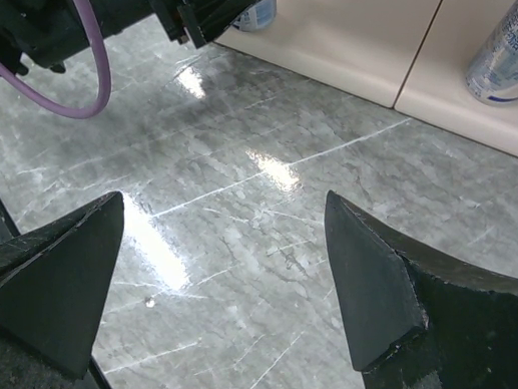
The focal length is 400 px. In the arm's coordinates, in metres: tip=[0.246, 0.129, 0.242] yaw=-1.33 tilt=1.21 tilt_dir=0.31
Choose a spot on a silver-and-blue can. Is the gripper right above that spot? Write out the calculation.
Silver-and-blue can: at (507, 65)
Spot straight below the gripper: (277, 253)
Error right in the picture ≈ 0.186 m
Error up in the picture ≈ 0.130 m
Picture right, in the arm's axes = (cos(yaw), sin(yaw)) = (cos(-1.33), sin(-1.33)) = (0.238, -0.971)
Picture up, in the arm's axes = (-sin(yaw), cos(yaw)) = (0.971, 0.238)
Move = error right * picture right + error up * picture up = 0.186 * (0.238, -0.971) + 0.130 * (0.971, 0.238) = (0.170, -0.150) m
Target = tip + move = (0.246, 0.129) + (0.170, -0.150) = (0.416, -0.021) m
Distance to move = sqrt(0.170^2 + (-0.150)^2) = 0.227 m
Lined up (within 0.02 m)? 0.227 >= 0.02, so no
